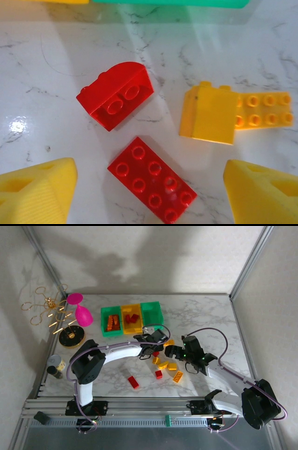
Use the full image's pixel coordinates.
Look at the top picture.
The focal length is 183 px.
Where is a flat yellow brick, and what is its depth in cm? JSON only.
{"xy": [263, 110], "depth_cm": 15.7}
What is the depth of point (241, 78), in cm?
16.9
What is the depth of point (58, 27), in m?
0.15
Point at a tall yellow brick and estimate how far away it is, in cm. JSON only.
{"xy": [208, 113], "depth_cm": 12.8}
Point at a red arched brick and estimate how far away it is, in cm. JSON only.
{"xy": [116, 102], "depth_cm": 12.9}
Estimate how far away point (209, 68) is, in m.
0.17
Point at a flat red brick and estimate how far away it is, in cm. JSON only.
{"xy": [151, 179], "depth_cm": 12.9}
